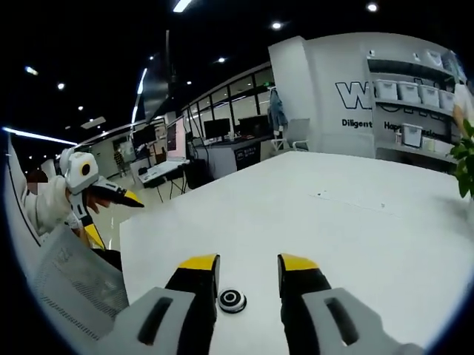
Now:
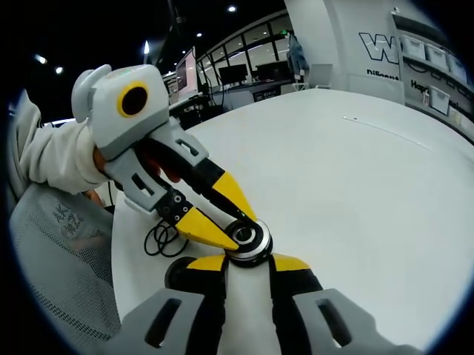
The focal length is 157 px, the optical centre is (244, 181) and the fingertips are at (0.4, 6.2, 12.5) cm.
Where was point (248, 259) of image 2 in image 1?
[232, 309]
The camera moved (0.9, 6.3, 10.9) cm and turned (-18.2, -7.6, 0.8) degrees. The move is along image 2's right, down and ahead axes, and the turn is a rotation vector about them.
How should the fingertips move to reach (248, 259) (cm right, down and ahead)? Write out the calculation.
Match in image 1: (232, 309)
Lens distortion: too large to triangulate
Depth: about 11.1 cm
Right of the camera: about 0.3 cm
Down from the camera: about 6.1 cm
From the fingertips = (right, down, depth) - fingertips = (0.3, 6.1, 11.1) - (0.4, 6.2, 12.5) = (-0.1, -0.1, -1.4) cm
Would closing now pinch that exact spot? yes
